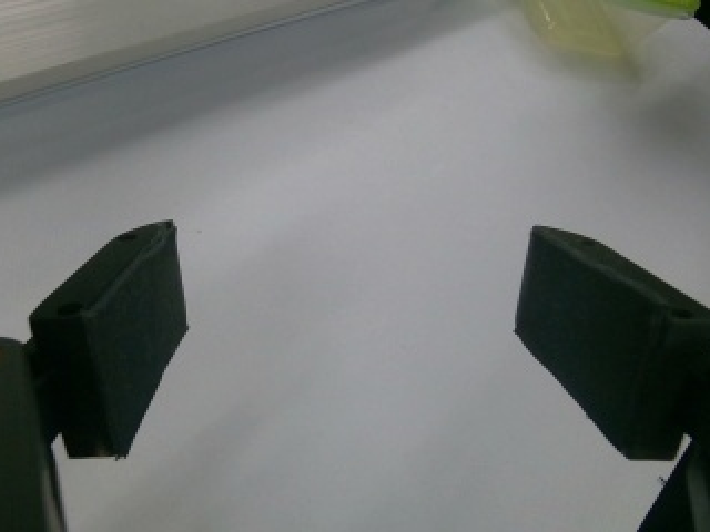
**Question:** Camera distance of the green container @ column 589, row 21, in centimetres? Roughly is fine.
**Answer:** about 40 centimetres

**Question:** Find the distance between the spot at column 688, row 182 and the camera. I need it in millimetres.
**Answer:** about 338 millimetres

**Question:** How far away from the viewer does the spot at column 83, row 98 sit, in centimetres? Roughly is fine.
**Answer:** about 22 centimetres

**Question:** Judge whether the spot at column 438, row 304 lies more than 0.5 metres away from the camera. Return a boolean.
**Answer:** false

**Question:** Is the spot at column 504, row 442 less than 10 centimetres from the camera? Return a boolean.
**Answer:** false

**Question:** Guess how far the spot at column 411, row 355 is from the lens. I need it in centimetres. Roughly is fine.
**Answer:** about 21 centimetres

